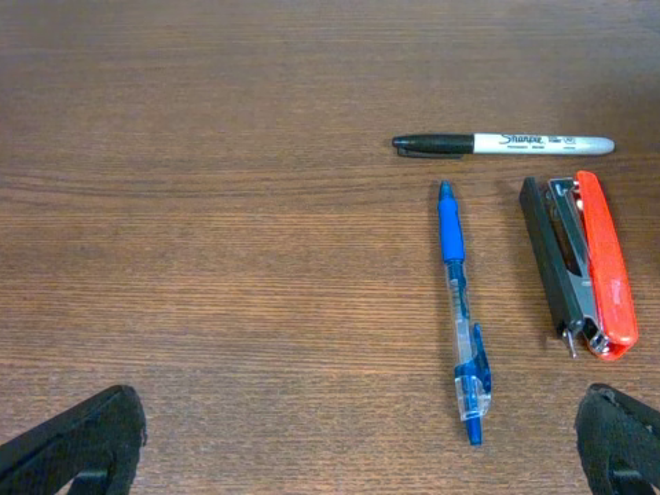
In this image, the depth of the spot at pixel (x=204, y=220) is roughly 27.1 cm.
As the crow flies, the spot at pixel (x=204, y=220) to the spot at pixel (x=278, y=421) is 12.7 cm.
Comparing the spot at pixel (x=278, y=421) with the spot at pixel (x=341, y=121), the nearer to the camera is the spot at pixel (x=278, y=421).
